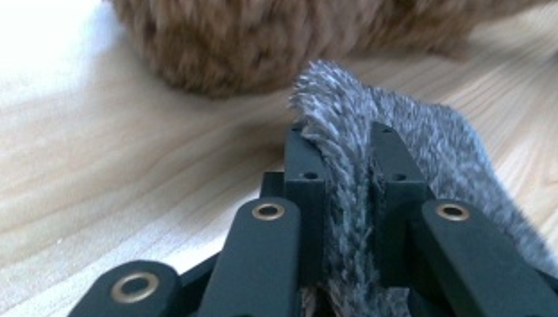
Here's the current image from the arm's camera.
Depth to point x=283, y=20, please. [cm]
17 cm

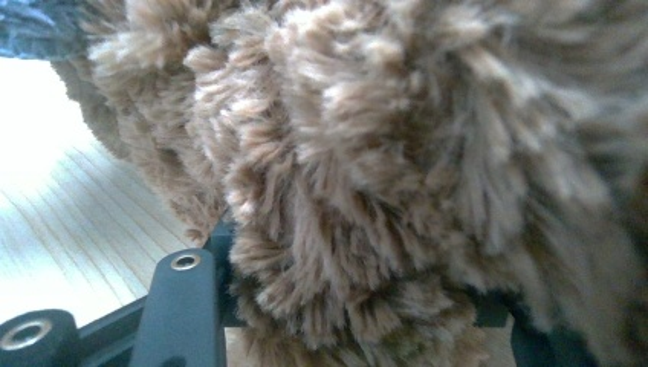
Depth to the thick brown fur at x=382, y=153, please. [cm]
6 cm

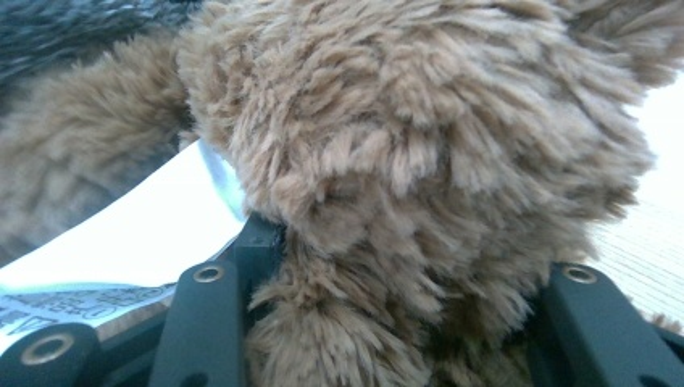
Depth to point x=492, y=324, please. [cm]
7 cm

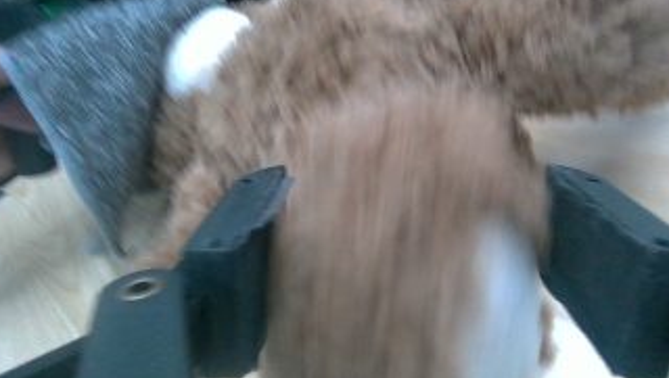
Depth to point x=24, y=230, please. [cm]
43 cm

